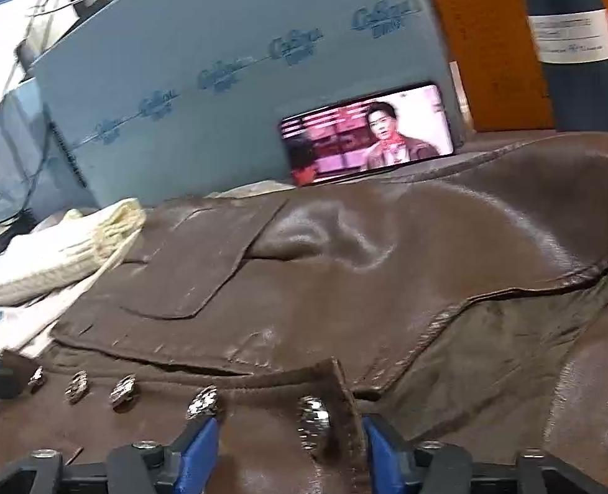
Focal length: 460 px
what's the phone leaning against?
It's leaning against a light blue box or panel.
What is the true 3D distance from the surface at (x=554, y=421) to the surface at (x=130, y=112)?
About 20.5 inches.
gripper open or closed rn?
It's open, with a wide gap between the two blue-tipped fingers.
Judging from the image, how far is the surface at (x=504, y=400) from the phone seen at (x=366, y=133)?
About 12.8 inches.
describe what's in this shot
A brown leather-like garment with metallic buttons is spread out in front of a black and blue gripper, with a lit phone, a light blue box or panel, a cream knitted item and a dark cylinder behind it.
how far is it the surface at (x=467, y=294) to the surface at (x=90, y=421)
About 7.4 inches.
